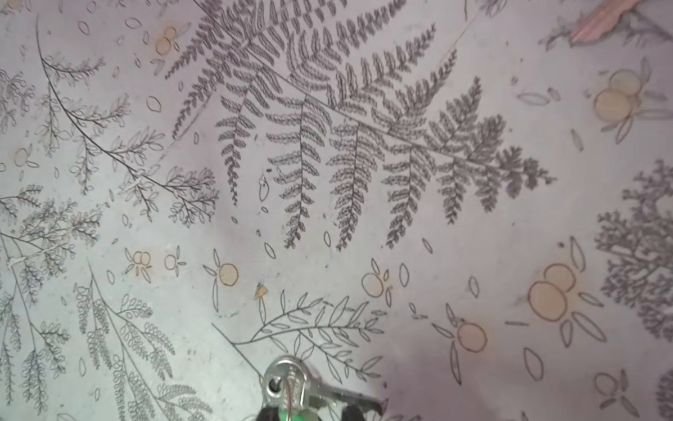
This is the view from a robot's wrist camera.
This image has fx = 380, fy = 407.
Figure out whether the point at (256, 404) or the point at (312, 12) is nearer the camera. the point at (256, 404)
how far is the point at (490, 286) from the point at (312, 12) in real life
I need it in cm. about 11.9 cm
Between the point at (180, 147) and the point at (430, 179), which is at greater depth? the point at (180, 147)
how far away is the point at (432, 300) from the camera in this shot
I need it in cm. about 12.6 cm
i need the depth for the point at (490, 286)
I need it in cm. about 12.3 cm
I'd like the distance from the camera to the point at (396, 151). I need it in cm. about 13.7 cm
